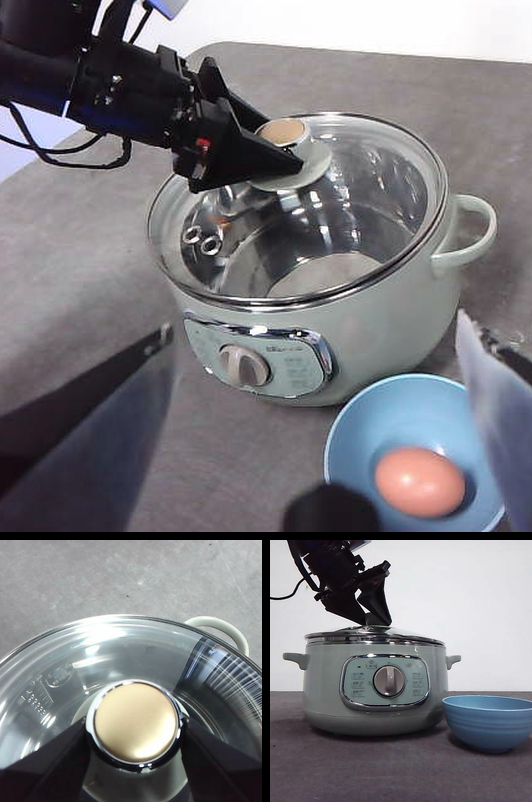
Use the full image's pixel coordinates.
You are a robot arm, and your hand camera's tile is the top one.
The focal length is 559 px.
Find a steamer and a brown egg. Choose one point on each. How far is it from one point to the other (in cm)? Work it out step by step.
Steamer: at (412, 296), depth ≈ 38.9 cm
Brown egg: at (418, 480), depth ≈ 36.0 cm
Gap across the image ≈ 11.4 cm
Depth gap = 38.9 - 36.0 = 2.9 cm
Straight-line distance = sqrt(gap across the image^2 + depth gap^2) = sqrt(11.4^2 + 2.9^2) = 11.8 cm
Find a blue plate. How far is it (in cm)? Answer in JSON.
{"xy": [349, 445], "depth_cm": 38.7}
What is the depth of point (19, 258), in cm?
68.1
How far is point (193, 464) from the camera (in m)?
0.437
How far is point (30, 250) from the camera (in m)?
0.687
